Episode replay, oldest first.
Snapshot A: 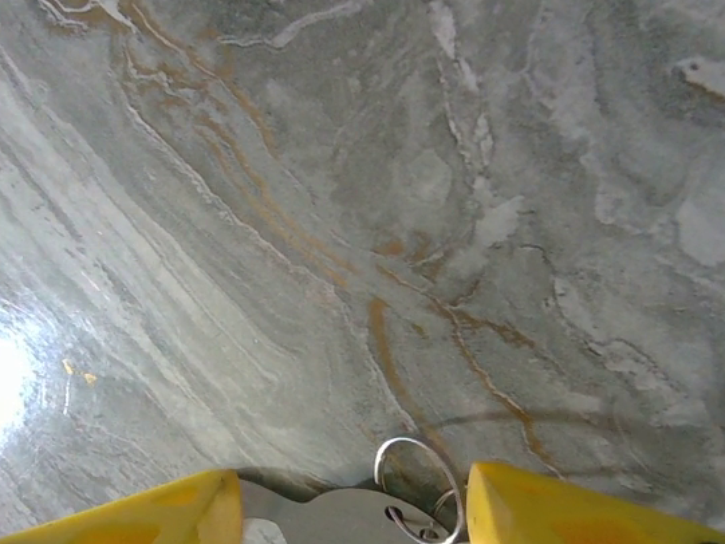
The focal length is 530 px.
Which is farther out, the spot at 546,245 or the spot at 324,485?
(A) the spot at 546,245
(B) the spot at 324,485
B
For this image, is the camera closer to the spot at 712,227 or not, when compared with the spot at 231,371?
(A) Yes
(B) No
A
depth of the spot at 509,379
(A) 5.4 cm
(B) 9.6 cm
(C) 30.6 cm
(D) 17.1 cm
B
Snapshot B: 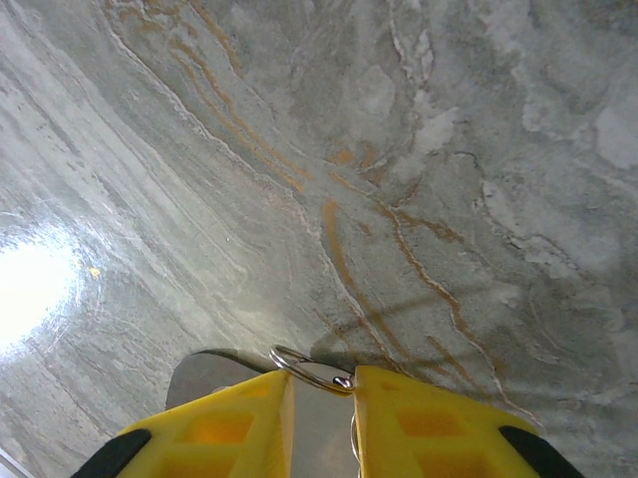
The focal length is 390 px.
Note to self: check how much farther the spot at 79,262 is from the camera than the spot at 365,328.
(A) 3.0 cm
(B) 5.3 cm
A
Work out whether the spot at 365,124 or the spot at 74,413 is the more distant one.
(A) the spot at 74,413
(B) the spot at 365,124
A
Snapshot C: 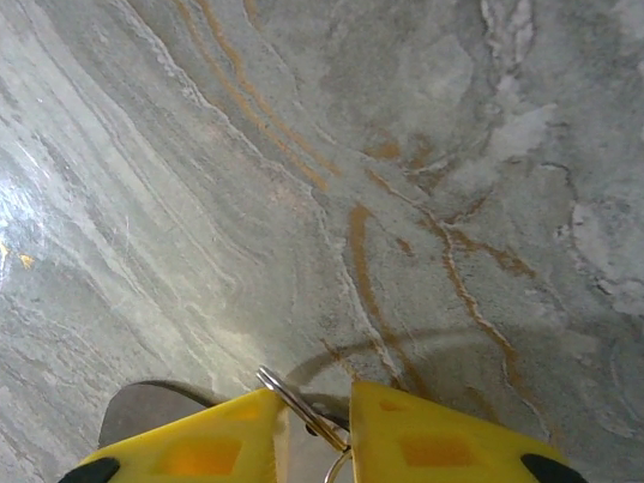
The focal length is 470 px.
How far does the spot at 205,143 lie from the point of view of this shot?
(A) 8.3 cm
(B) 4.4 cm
A
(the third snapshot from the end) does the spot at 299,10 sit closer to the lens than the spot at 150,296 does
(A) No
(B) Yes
B
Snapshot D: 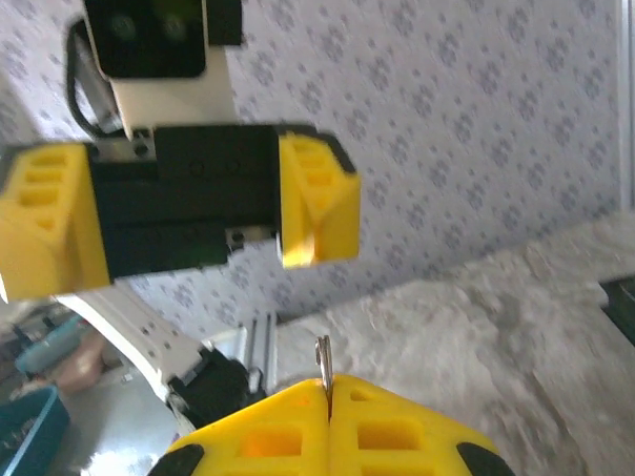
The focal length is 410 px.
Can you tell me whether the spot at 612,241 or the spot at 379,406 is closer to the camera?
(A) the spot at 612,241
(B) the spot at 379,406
B
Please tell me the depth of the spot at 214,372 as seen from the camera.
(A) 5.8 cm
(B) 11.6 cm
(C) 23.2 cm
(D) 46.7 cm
D
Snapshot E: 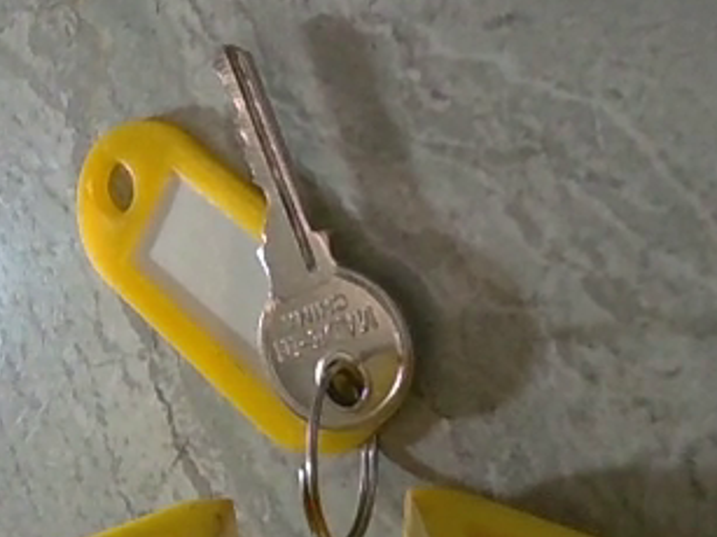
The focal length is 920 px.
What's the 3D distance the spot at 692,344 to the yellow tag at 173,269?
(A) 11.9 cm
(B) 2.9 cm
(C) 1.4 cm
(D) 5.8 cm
D
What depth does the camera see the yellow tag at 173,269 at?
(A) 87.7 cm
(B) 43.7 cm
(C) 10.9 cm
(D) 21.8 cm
C
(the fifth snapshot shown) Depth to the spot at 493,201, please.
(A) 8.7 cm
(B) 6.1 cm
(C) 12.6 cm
A
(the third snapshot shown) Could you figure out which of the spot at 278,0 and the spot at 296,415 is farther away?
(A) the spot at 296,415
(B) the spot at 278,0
A
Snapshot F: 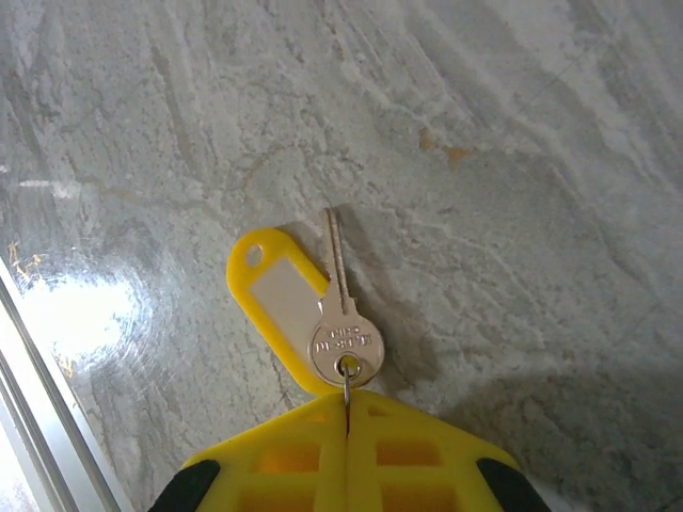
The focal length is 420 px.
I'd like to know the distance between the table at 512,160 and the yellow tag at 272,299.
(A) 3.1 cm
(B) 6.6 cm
B
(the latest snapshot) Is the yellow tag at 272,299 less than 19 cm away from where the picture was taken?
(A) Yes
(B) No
A
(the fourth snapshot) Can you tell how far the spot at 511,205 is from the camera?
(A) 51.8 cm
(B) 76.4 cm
B
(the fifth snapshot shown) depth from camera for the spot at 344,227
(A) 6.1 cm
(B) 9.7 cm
B
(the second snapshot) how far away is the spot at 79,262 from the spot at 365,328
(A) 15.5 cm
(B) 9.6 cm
B
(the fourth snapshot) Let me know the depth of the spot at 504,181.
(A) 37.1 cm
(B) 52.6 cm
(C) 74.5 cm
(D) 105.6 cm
C
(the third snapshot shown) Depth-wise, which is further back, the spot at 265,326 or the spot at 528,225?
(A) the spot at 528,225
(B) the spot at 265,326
B
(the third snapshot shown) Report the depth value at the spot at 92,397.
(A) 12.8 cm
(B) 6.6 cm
A
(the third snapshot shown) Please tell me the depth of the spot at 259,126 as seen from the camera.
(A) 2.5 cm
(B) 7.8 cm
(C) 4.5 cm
B
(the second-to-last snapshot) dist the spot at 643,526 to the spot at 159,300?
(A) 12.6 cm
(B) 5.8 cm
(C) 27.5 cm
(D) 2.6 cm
B
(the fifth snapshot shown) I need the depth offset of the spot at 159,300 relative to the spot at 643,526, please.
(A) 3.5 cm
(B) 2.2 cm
B
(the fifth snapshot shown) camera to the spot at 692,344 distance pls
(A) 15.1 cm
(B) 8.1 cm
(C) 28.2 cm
B
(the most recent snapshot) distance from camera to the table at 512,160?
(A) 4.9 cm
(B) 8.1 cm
B
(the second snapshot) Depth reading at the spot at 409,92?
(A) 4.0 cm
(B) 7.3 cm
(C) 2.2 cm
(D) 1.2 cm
B
